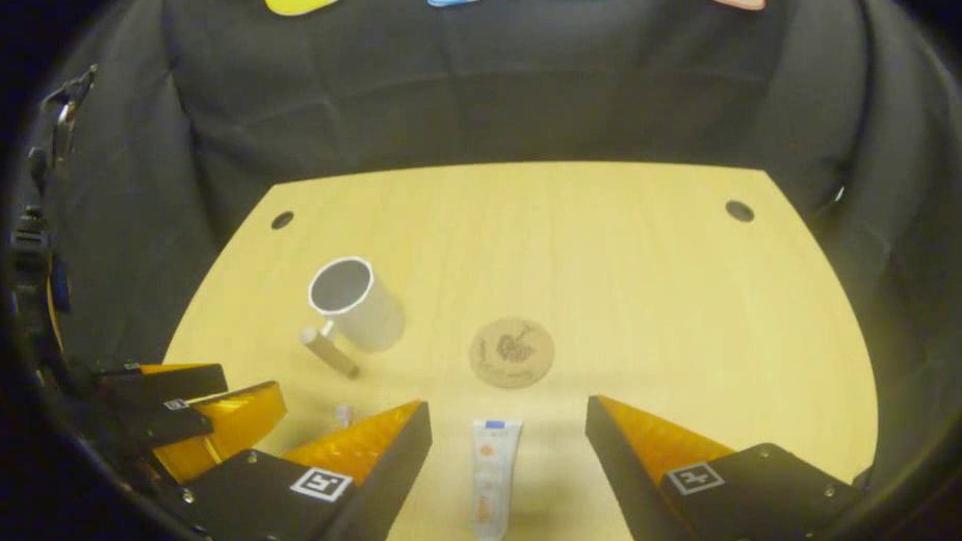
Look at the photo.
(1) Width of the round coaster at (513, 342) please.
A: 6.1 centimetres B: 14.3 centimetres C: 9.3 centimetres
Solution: C
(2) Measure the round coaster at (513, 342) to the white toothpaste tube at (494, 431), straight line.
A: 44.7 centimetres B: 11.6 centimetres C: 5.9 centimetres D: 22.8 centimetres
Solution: B
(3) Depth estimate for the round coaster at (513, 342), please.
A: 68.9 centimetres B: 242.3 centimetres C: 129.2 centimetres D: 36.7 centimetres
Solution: D
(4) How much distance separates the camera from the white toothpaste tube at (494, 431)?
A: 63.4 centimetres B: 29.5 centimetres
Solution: B
